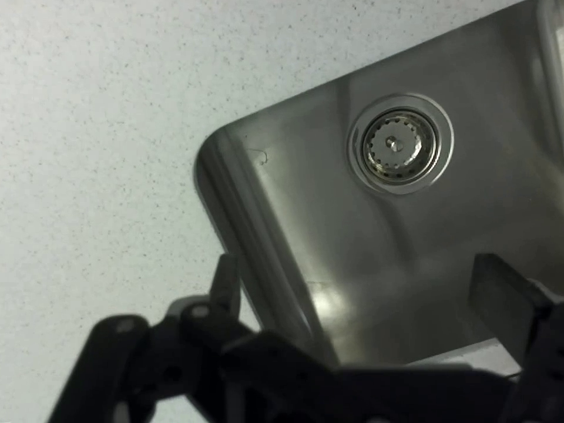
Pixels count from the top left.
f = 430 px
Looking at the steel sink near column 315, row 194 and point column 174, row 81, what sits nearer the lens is point column 174, row 81.
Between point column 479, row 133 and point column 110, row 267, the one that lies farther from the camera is point column 479, row 133.
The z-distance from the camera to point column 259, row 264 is 19.4 inches.
